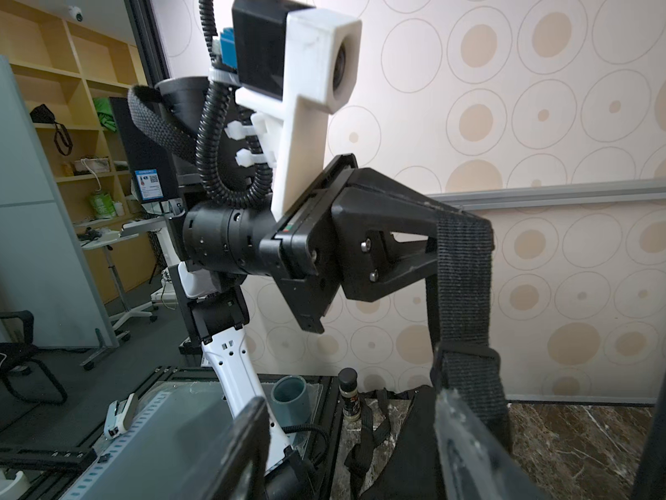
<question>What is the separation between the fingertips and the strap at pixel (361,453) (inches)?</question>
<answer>approx. 1.0 in</answer>
